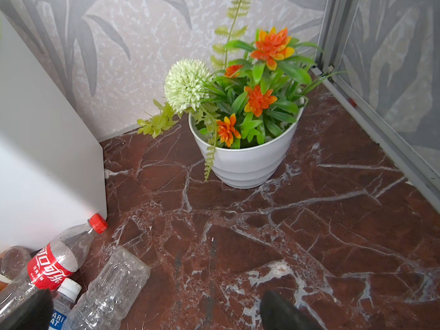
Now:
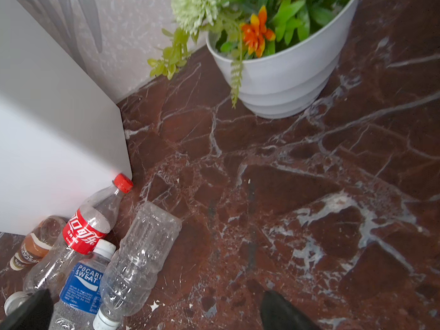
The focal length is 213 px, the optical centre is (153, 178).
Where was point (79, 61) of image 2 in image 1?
[70, 98]
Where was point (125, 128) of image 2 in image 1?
[106, 167]
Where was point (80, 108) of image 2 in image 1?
[68, 148]
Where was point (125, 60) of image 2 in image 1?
[114, 106]
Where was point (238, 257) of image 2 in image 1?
[197, 310]
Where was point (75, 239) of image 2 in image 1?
[40, 276]
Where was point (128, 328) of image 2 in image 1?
out of view
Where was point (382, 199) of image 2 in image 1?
[311, 271]
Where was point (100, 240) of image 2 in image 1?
[66, 279]
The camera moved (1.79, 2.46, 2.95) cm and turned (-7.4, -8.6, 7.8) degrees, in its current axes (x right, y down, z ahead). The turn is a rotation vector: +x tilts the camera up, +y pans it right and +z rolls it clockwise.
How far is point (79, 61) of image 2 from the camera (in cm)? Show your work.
Same point in image 1: (70, 98)
Lens distortion: small, but non-square pixels can throw off triangulation
Depth ~ 45.2 cm
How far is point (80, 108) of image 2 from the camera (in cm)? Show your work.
Same point in image 1: (68, 148)
Lens distortion: small, but non-square pixels can throw off triangulation
Depth ~ 32.3 cm
